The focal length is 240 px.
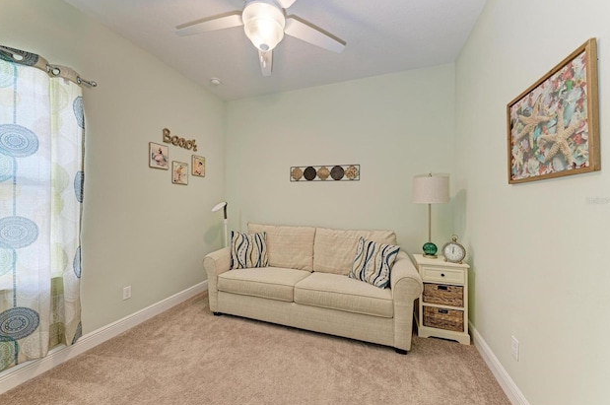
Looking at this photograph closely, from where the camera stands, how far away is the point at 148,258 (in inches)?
99.5

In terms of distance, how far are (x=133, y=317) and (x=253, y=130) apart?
259 cm

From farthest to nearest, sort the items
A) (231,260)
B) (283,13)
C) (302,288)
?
(231,260) → (302,288) → (283,13)

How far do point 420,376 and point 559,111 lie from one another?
1.77 m

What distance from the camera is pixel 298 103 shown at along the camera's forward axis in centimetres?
323

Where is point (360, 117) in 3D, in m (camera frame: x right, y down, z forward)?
(0.68, -1.05, 2.97)

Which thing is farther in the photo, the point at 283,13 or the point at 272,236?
the point at 272,236

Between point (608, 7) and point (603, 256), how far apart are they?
2.97 ft

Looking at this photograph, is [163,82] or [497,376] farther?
[163,82]

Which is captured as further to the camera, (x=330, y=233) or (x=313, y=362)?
(x=330, y=233)

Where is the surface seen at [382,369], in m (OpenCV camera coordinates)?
(0.57, 1.21, 1.78)

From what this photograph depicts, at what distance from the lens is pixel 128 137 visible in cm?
231

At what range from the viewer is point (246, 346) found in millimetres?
2044

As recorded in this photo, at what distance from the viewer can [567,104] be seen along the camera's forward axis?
1.05 metres

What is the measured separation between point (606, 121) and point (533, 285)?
33.7 inches

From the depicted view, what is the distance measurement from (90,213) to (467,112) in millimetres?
3436

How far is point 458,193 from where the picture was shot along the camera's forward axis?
250 cm

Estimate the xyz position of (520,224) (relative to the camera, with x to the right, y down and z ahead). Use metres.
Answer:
(1.27, 0.13, 1.42)

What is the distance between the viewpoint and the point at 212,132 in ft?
11.1

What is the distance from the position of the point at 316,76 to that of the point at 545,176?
7.94 ft

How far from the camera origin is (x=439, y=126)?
2695 millimetres

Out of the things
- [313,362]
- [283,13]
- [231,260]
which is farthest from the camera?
[231,260]

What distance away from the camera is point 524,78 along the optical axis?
1382mm
